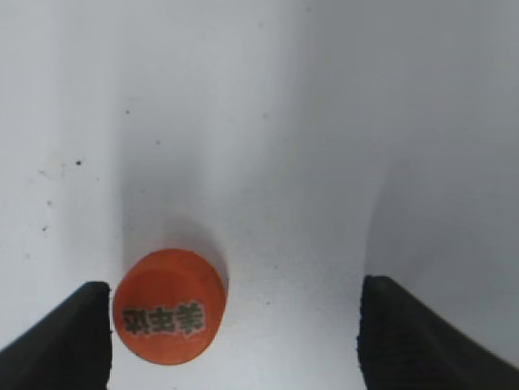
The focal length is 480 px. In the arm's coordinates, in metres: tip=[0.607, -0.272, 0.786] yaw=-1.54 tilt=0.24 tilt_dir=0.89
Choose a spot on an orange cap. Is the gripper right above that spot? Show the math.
Orange cap: pixel (171, 299)
Where the gripper would land: (243, 298)
Error right in the image ≈ -0.017 m
Error up in the image ≈ 0.005 m
Image right, in the arm's axes = (cos(yaw), sin(yaw)) = (cos(-1.54), sin(-1.54)) = (0.031, -1.000)
Image up, in the arm's axes = (-sin(yaw), cos(yaw)) = (1.000, 0.031)
Move = error right × image right + error up × image up = -0.017 × (0.031, -1.000) + 0.005 × (1.000, 0.031) = (0.004, 0.017) m
Goal = tip + move = (0.607, -0.272) + (0.004, 0.017) = (0.611, -0.255) m
Distance to move = √(0.004² + 0.017²) = 0.017 m
Lined up (within 0.02 m)? 0.017 < 0.02, so yes
